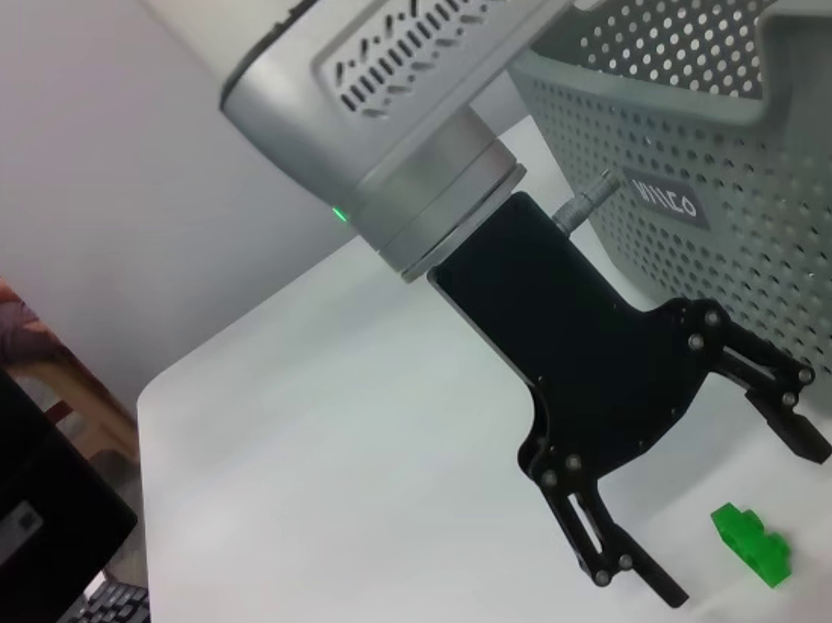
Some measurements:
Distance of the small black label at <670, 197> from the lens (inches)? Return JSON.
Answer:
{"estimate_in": 14.3}
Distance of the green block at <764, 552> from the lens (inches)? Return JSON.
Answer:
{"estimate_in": 13.0}
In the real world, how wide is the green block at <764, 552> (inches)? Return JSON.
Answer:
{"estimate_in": 0.5}
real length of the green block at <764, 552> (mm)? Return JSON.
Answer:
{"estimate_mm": 34}
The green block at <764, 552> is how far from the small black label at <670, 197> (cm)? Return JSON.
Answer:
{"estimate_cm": 13.9}
